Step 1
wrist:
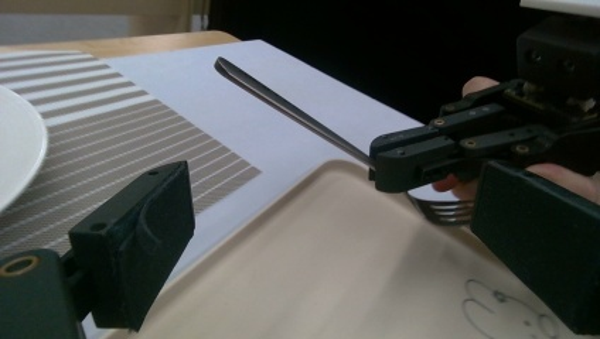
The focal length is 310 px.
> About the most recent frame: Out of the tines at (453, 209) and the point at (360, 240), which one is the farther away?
the point at (360, 240)
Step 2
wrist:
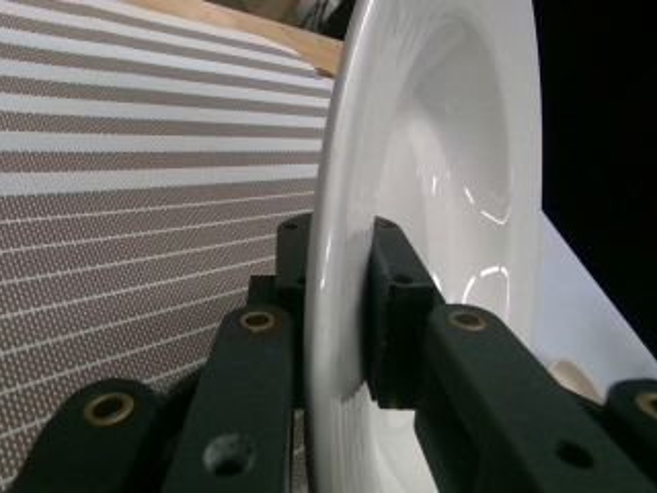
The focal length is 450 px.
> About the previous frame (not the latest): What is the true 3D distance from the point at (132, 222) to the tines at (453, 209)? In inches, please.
8.1 inches
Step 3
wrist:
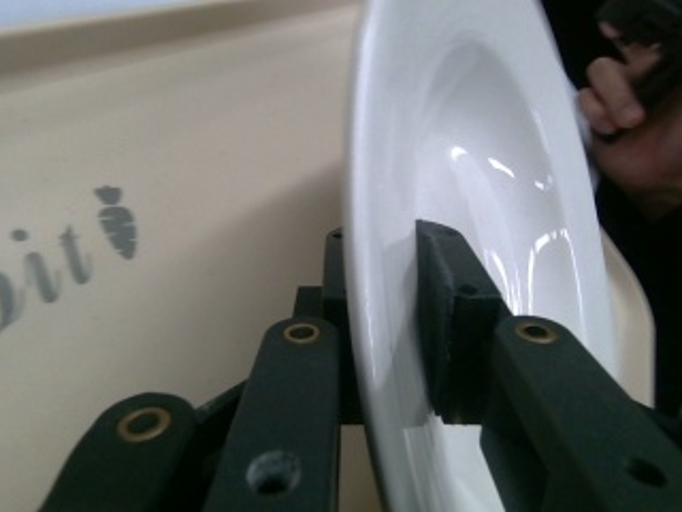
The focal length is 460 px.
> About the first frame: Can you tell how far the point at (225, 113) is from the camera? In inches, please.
13.9 inches
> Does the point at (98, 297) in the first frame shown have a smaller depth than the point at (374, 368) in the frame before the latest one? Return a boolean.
true
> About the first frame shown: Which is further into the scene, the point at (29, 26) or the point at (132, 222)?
the point at (29, 26)
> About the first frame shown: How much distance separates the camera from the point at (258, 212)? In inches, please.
9.2 inches
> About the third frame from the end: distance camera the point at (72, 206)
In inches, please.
8.1 inches
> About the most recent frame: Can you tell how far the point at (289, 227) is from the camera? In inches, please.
6.0 inches
